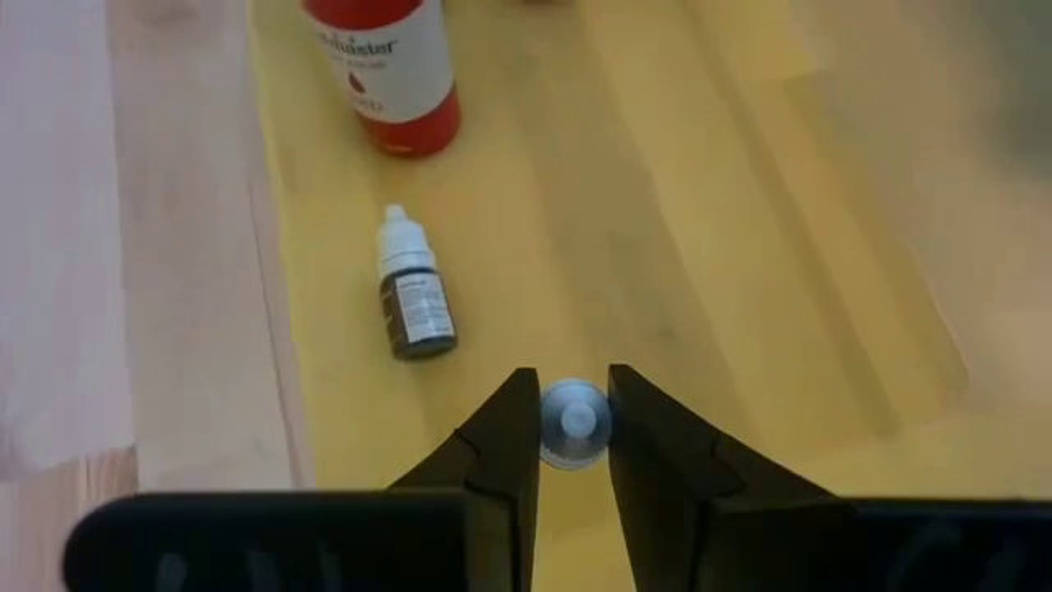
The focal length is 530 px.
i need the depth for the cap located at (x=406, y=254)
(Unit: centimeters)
15.4 cm.
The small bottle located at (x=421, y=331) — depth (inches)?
5.8 in.
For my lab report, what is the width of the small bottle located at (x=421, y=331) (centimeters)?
1.7 cm.
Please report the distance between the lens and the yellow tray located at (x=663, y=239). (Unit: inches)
6.8 in.
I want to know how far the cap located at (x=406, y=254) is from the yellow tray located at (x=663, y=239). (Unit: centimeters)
8.1 cm.
